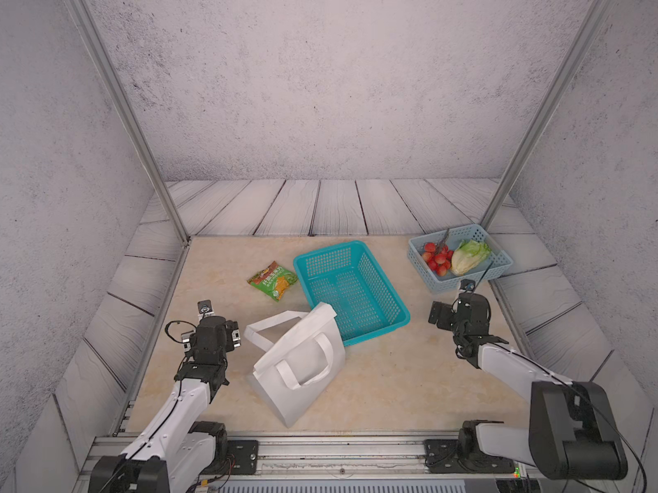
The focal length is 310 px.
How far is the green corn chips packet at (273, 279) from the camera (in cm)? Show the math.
Edge pixels: (262, 291), (284, 267)
Actual span ≈ 11.0 cm
Span in pixels = √((284 − 262)² + (291 − 267)²) = 33 px
Distance = focal length × actual span ÷ span in pixels = 310 × 11.0 ÷ 33 = 103.3 cm
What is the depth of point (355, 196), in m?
1.130
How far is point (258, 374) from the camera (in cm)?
65.2
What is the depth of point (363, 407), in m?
0.830
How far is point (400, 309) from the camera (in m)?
0.910
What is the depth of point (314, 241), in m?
1.241
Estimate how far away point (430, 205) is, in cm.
116.6
